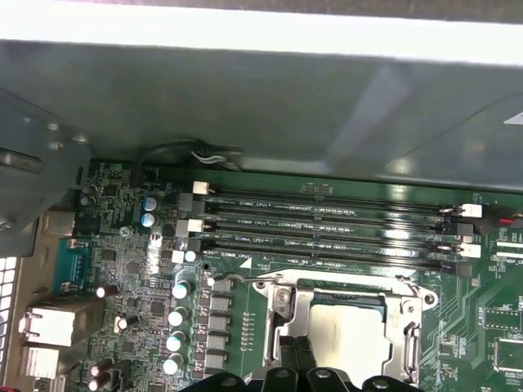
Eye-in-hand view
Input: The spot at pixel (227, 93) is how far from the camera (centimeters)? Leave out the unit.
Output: 9.4
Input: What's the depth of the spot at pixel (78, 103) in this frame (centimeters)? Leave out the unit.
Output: 10.7
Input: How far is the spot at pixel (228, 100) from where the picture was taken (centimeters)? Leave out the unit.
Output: 9.8
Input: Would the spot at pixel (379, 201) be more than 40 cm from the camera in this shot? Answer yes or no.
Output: no
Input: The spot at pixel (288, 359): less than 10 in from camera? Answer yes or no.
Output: yes
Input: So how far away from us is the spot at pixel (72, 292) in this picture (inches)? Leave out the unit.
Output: 7.2
